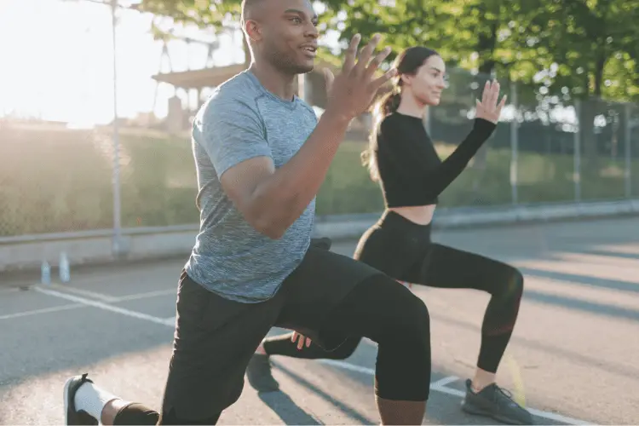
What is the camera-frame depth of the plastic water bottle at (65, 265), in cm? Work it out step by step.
Opposite edges: (63, 251), (64, 282)
Physical span across the view ≈ 39.1 cm
Span in the image = sqrt((64 - 63)^2 + (282 - 251)^2) = 31 px
Focal length ≈ 740 px
Depth = focal length * physical span / span in the image = 740 * 39.1 / 31 = 933.4 cm
